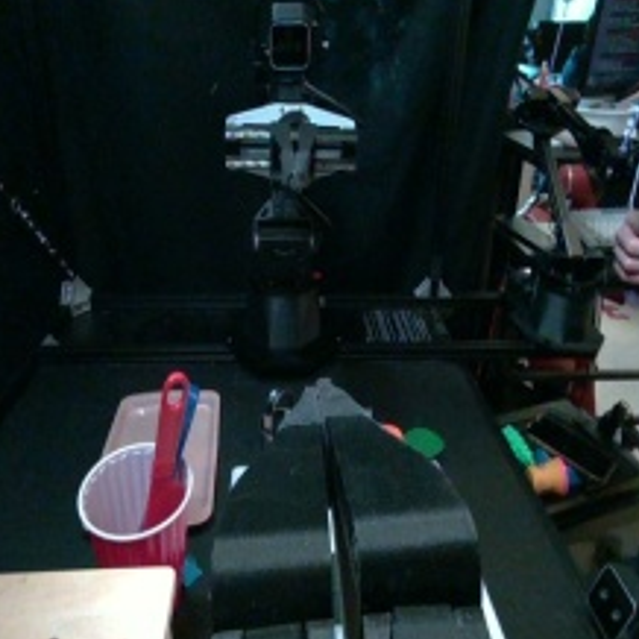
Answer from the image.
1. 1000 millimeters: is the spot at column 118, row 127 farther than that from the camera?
no
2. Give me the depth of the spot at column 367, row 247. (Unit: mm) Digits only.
900
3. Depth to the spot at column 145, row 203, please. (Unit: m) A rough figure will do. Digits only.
0.87
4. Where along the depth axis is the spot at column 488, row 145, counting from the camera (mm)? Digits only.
835
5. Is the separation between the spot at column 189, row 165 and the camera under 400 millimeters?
no
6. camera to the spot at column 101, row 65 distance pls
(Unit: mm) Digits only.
796
